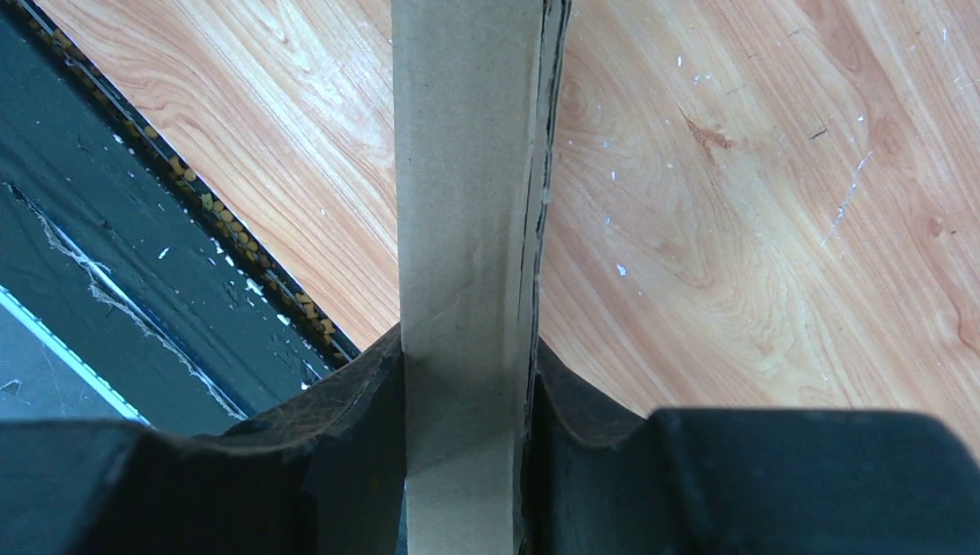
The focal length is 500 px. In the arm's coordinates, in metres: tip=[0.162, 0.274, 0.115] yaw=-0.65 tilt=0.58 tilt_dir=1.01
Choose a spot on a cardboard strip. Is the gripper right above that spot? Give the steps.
Cardboard strip: at (462, 208)
Spot straight below the gripper: (465, 334)
Offset right in the image ≈ 0.005 m
Offset up in the image ≈ 0.044 m
Image right, in the arm's axes = (cos(yaw), sin(yaw)) = (cos(-0.65), sin(-0.65)) = (0.796, -0.605)
Image up, in the arm's axes = (-sin(yaw), cos(yaw)) = (0.605, 0.796)
Move = offset right · image right + offset up · image up = 0.005 · (0.796, -0.605) + 0.044 · (0.605, 0.796) = (0.031, 0.032) m
Target = tip + move = (0.162, 0.274) + (0.031, 0.032) = (0.193, 0.306) m
Distance to move = √(0.031² + 0.032²) = 0.045 m
Lined up (within 0.02 m)? 0.045 ≥ 0.02, so no
